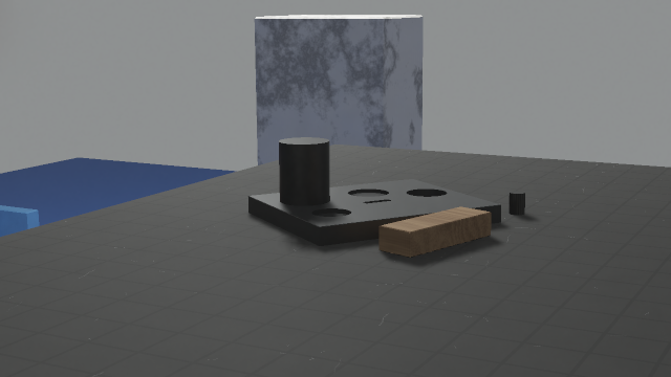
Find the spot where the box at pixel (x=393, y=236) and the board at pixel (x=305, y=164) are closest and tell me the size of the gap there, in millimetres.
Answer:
7
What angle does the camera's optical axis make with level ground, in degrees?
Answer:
11
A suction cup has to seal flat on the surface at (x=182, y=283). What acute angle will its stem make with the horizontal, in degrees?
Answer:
90
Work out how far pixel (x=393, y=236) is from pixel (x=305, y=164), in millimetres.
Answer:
156
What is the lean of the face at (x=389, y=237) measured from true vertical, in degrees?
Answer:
0
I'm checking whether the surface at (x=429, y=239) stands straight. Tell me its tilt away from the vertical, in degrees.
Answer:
0
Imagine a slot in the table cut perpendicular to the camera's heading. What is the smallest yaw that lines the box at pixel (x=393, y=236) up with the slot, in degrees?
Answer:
44
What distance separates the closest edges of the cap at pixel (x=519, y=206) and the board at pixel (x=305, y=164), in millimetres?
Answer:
32
